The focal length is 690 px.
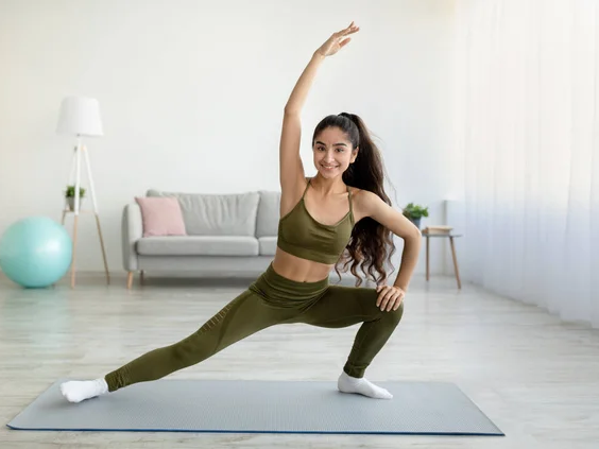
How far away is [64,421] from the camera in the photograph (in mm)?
2130

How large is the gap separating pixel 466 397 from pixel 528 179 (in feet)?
8.71

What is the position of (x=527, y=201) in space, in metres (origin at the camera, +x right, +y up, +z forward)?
(1.59, 0.16, 4.80)

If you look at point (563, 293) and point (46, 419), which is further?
point (563, 293)

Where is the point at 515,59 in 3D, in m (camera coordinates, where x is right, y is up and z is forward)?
(1.59, 1.21, 5.08)

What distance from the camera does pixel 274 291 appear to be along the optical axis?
7.46ft

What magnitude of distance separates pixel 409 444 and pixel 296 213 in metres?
0.79

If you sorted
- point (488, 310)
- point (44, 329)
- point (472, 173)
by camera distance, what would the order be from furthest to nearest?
point (472, 173), point (488, 310), point (44, 329)

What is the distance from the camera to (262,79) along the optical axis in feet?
21.4

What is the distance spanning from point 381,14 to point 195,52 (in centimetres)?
180

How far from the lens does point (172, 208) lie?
19.4 ft

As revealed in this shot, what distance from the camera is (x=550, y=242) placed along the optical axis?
449 cm

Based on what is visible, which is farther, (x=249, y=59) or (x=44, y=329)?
(x=249, y=59)

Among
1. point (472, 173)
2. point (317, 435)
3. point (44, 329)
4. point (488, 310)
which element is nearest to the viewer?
point (317, 435)

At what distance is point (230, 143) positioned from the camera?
6.53m

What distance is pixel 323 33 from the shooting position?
6.53 meters

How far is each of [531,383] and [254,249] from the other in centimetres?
304

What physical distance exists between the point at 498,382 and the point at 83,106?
13.9 feet

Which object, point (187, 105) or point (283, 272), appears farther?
point (187, 105)

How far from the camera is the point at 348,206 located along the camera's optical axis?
2304 mm

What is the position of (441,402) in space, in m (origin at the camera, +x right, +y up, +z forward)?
(0.50, -0.63, 2.43)

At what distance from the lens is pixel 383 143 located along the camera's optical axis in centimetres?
658

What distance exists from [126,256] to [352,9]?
3157 mm
